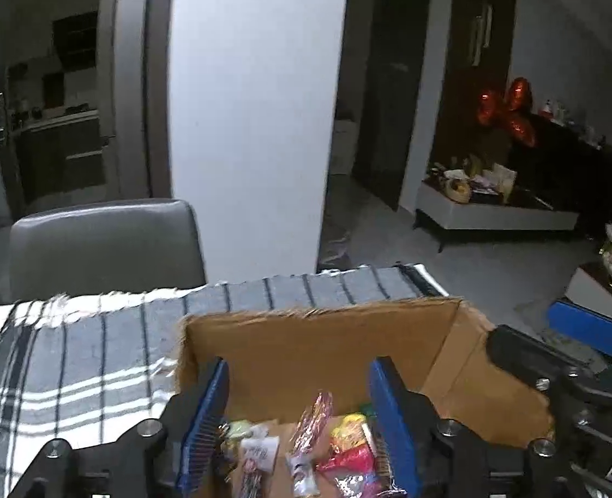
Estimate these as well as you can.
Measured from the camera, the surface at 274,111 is 1129 millimetres away.
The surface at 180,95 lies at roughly 995 millimetres from the camera.
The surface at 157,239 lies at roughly 505 millimetres from the camera.
